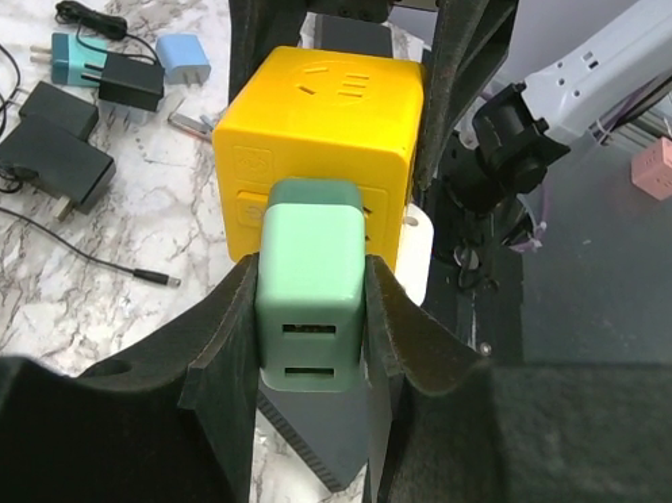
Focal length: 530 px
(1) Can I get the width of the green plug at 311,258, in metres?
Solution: 0.024 metres.
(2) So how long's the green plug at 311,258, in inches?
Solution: 2.2 inches.
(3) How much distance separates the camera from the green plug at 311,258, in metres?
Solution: 0.127 metres.
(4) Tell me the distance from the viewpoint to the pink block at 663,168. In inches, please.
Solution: 30.3 inches.
